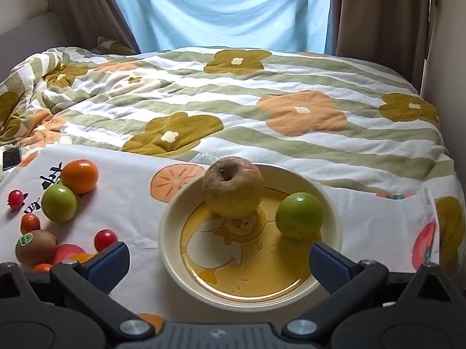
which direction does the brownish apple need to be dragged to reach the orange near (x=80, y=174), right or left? left
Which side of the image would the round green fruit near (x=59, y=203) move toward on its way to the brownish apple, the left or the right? right
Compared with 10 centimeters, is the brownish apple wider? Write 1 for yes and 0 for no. 0
